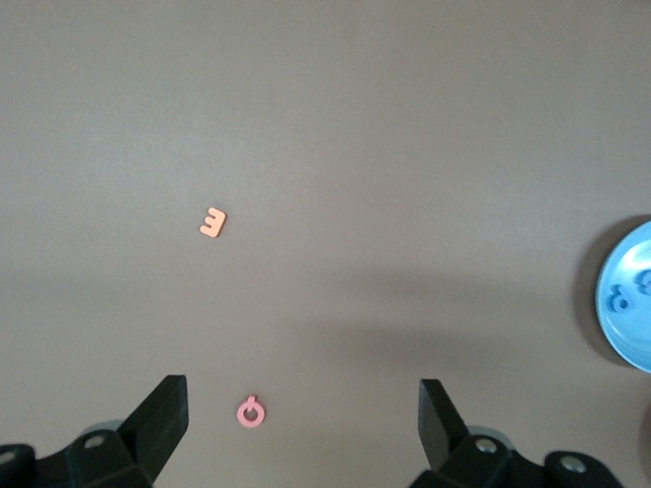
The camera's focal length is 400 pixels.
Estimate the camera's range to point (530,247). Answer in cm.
48.8 centimeters
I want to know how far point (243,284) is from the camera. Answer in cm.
47.5 centimeters
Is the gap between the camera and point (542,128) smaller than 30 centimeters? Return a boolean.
false
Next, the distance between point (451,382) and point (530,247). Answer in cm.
19.6 centimeters
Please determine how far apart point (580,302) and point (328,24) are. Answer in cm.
46.2 centimeters
